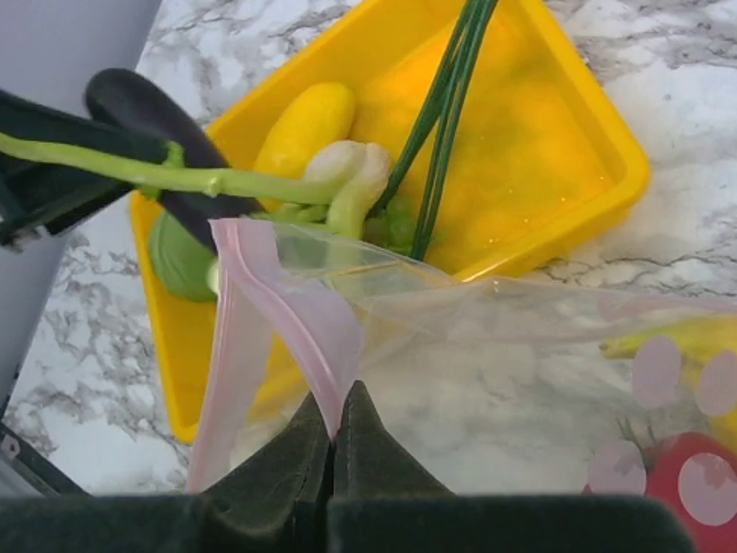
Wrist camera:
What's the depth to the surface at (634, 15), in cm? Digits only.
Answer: 41.4
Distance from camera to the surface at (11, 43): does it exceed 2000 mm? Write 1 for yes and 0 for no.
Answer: 0
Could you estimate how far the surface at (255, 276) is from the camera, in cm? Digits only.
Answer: 14.6
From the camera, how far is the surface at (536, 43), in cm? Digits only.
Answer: 40.8
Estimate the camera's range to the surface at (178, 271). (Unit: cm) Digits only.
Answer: 47.5
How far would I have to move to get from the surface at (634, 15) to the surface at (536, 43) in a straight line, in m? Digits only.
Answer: 0.072
